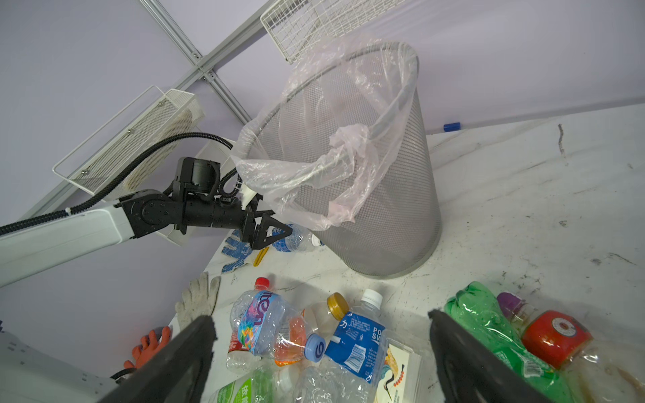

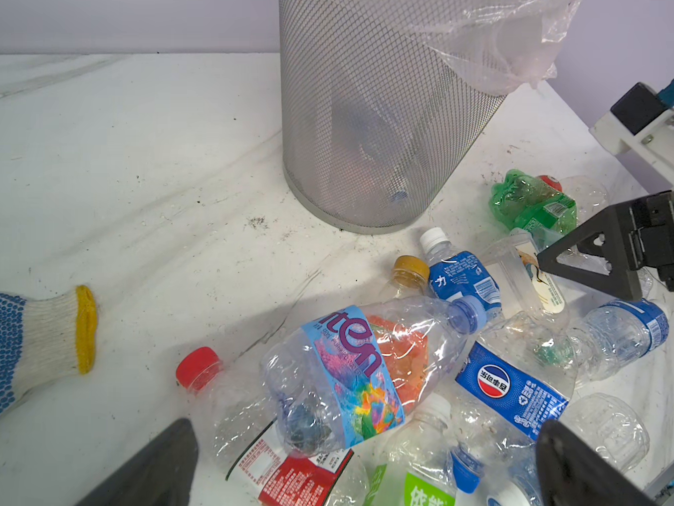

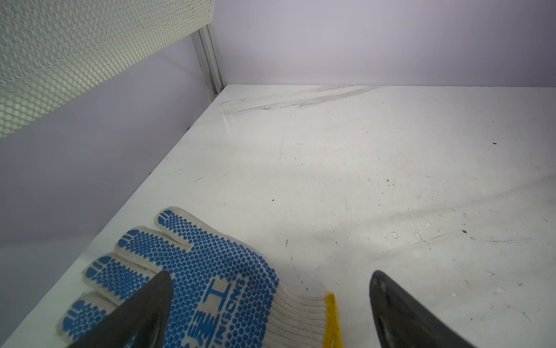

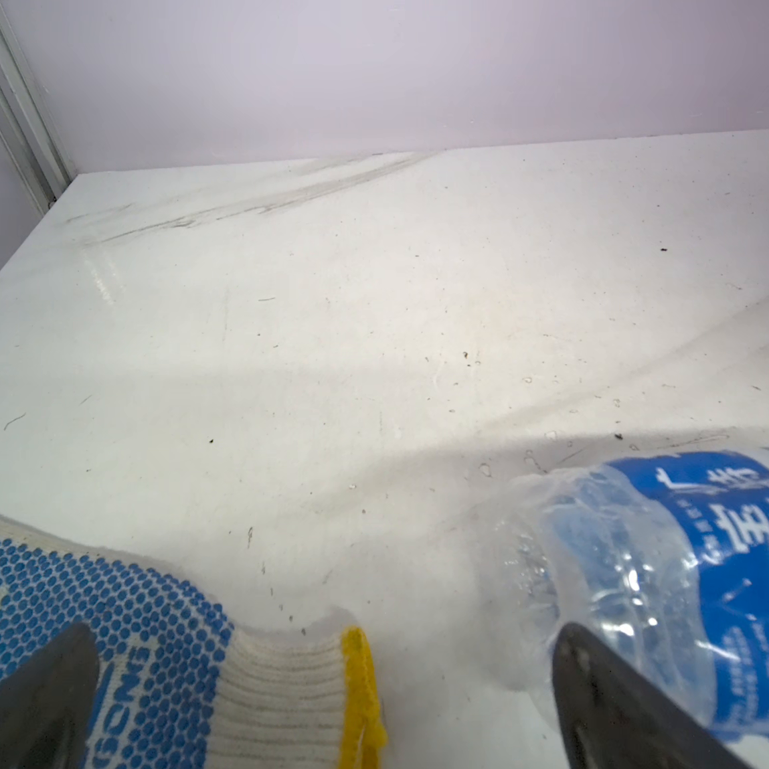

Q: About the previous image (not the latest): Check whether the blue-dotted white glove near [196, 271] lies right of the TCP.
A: No.
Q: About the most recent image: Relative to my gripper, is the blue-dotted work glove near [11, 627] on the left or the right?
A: Left.
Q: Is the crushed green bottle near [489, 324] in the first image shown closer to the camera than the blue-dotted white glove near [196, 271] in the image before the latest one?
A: No.
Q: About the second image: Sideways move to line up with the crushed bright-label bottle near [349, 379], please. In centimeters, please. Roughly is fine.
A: 1 cm to the left.
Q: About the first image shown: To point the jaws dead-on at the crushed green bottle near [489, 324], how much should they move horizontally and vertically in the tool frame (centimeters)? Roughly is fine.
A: 19 cm to the right / 15 cm down.
